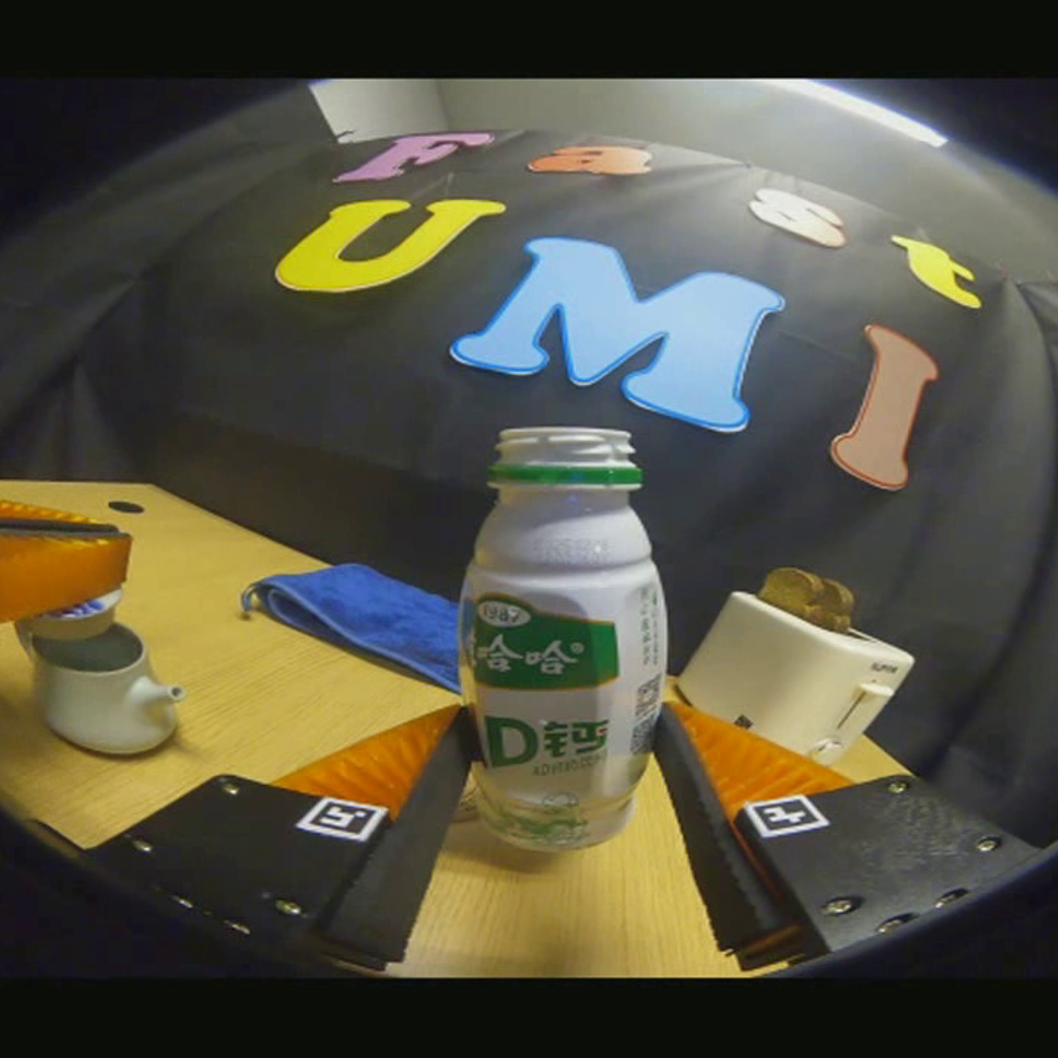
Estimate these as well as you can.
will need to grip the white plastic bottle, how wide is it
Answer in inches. approx. 2.2 in
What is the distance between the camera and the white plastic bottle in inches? approx. 4.1 in
